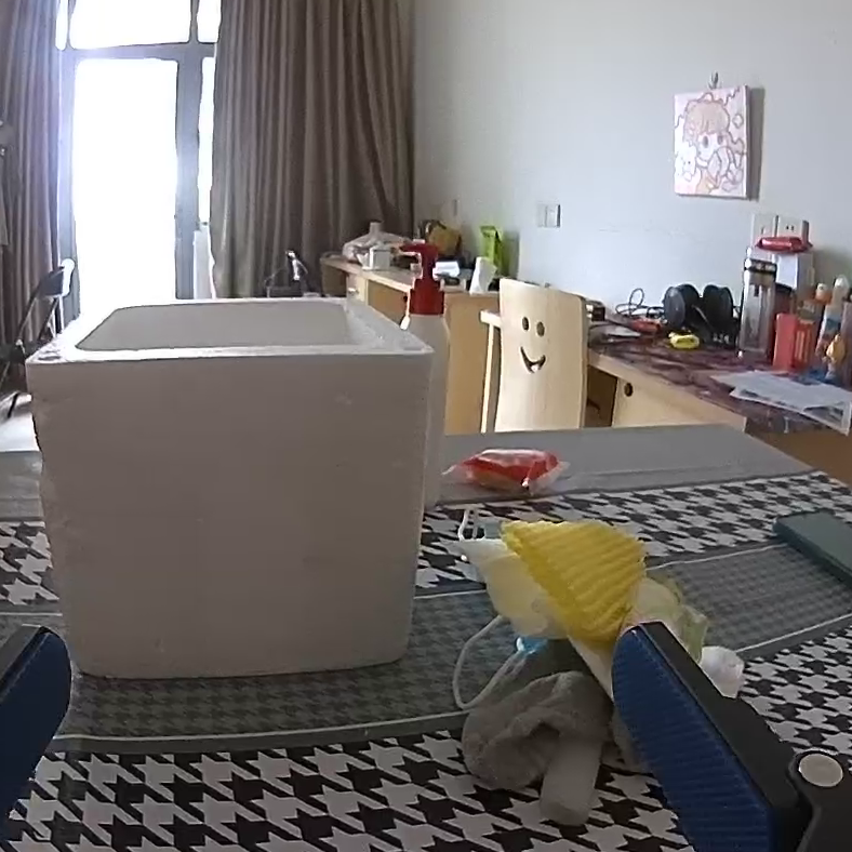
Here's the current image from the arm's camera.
From one position equally far from both, which of the white foam box seen at column 235, row 451 or the grey cloth seen at column 547, row 695 would only fit entirely in the frame at a wider zoom? Return JSON. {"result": "the white foam box"}
If the image were rotated a full 360 degrees, which side would the white foam box seen at column 235, row 451 be on, right or left? Return JSON. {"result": "left"}
